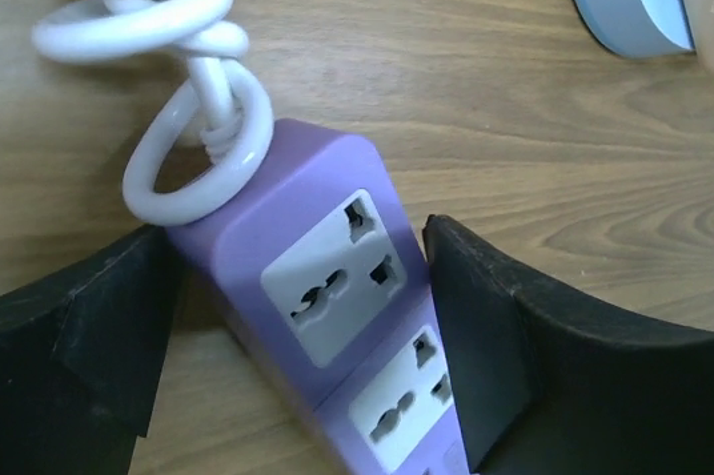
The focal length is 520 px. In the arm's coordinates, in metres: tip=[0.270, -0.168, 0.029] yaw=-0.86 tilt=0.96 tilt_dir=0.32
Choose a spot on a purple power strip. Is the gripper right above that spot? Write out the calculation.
Purple power strip: pixel (315, 168)
Spot straight below the gripper: (305, 225)
Error right in the image ≈ -0.010 m
Error up in the image ≈ 0.017 m
Image right, in the arm's axes = (cos(yaw), sin(yaw)) = (cos(-0.86), sin(-0.86)) = (0.652, -0.758)
Image up, in the arm's axes = (-sin(yaw), cos(yaw)) = (0.758, 0.652)
Move = error right × image right + error up × image up = -0.010 × (0.652, -0.758) + 0.017 × (0.758, 0.652) = (0.006, 0.019) m
Goal = tip + move = (0.270, -0.168) + (0.006, 0.019) = (0.276, -0.149) m
Distance to move = √(0.006² + 0.019²) = 0.01992 m
Lined up (within 0.02 m)? 0.01992 < 0.02, so yes
